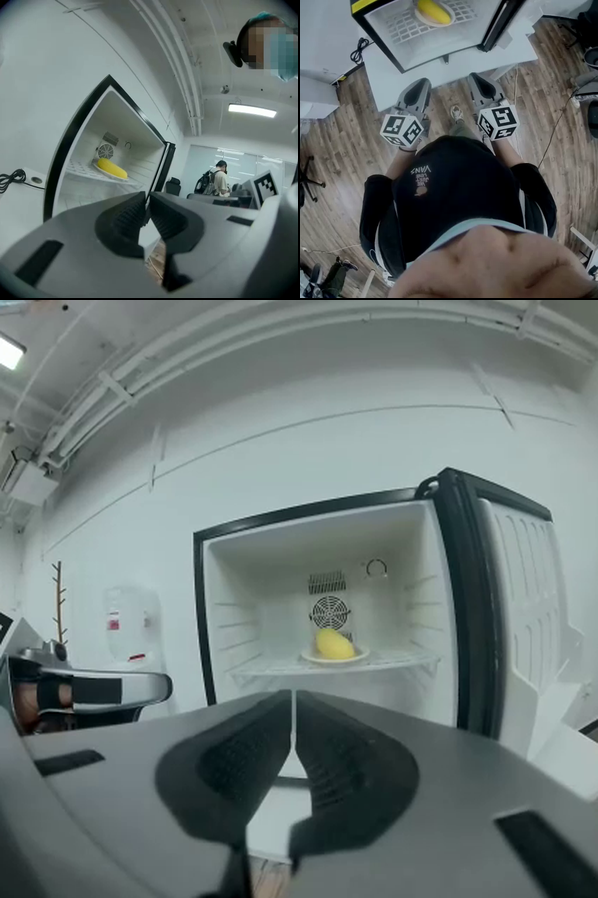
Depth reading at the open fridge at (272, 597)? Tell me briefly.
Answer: Somewhere near 538mm.
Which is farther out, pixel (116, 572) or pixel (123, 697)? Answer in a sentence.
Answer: The more distant is pixel (116, 572).
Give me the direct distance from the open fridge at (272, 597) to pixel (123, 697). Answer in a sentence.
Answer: It comes to 430mm.
